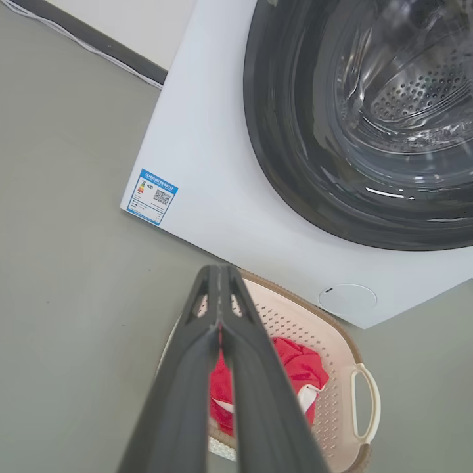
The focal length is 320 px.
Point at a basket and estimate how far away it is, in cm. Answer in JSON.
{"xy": [296, 320], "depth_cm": 53.7}
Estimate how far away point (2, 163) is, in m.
0.581
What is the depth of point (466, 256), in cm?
51.3
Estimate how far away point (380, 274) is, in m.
0.584
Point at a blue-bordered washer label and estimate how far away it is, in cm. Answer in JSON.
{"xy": [154, 192], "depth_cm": 56.0}
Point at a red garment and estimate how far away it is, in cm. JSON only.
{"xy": [299, 359], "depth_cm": 50.2}
